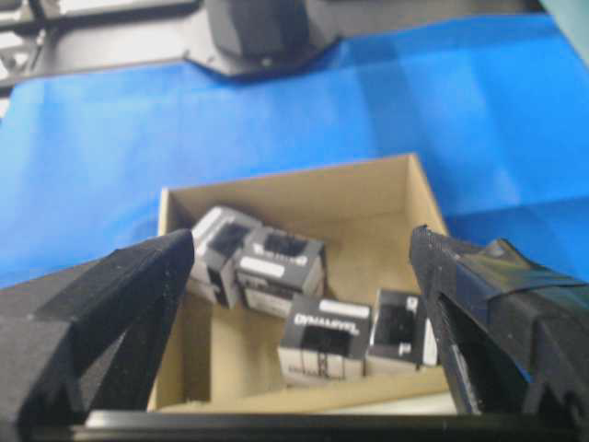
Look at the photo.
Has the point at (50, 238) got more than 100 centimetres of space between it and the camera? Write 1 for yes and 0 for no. 0
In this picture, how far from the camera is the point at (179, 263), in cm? The depth is 14.3 centimetres.
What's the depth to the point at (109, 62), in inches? Depth: 31.2 inches.
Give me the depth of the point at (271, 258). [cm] The depth is 46.7 centimetres.
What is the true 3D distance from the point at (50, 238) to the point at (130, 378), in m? Best guess: 0.496 metres.
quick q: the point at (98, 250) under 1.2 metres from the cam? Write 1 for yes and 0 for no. 1
